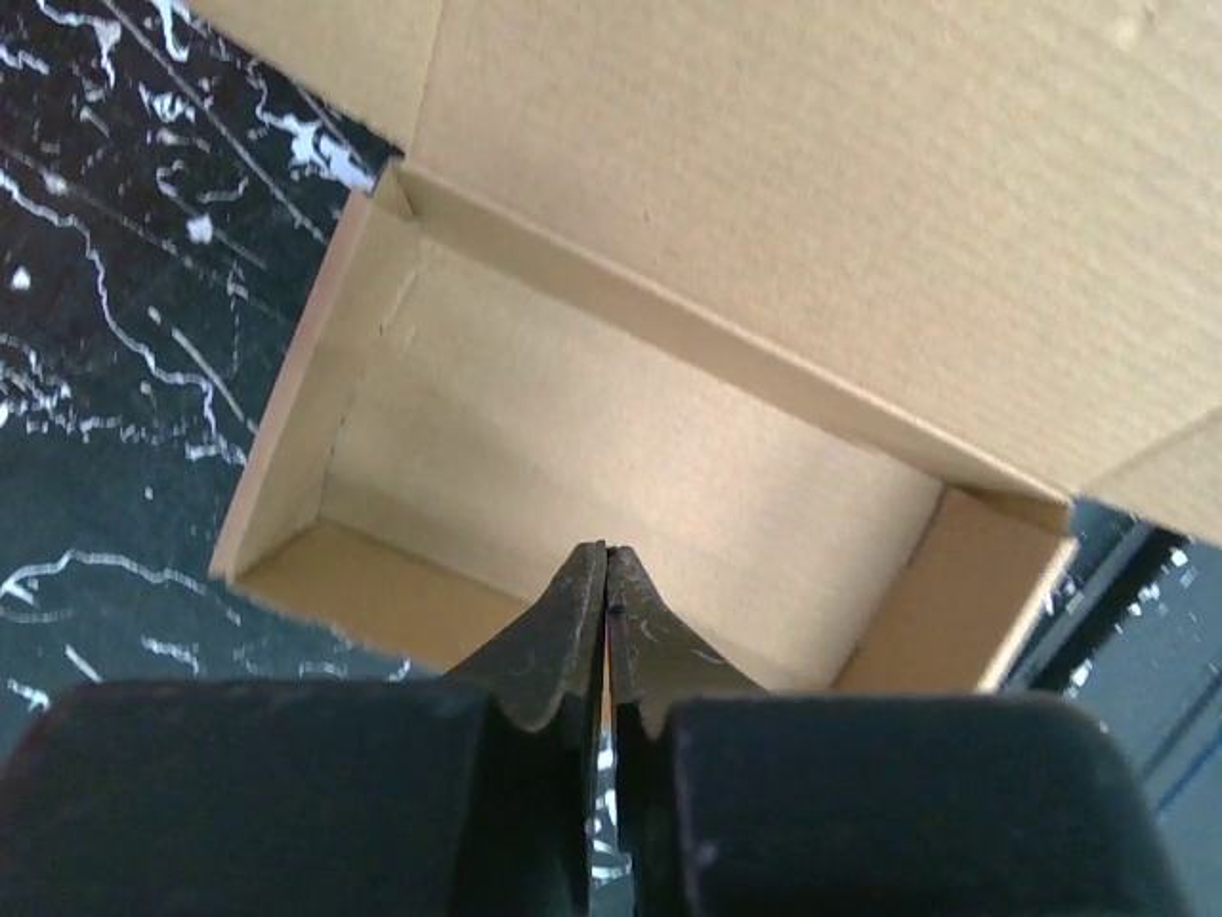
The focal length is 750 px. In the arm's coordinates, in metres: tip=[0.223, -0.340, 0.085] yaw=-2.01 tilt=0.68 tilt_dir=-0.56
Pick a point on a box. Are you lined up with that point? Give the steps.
Box: pixel (787, 300)
Going straight down, the gripper lands at: (584, 486)
Offset right in the picture ~ 0.038 m
Offset up in the picture ~ 0.052 m
Picture right, in the arm's axes = (cos(yaw), sin(yaw)) = (cos(-2.01), sin(-2.01)) = (-0.425, -0.905)
Picture up, in the arm's axes = (-sin(yaw), cos(yaw)) = (0.905, -0.425)
Move = offset right * picture right + offset up * picture up = 0.038 * (-0.425, -0.905) + 0.052 * (0.905, -0.425) = (0.031, -0.056) m
Target = tip + move = (0.223, -0.340) + (0.031, -0.056) = (0.254, -0.396) m
Distance to move = sqrt(0.031**2 + (-0.056)**2) = 0.064 m
Lined up (within 0.02 m)? 0.064 >= 0.02, so no
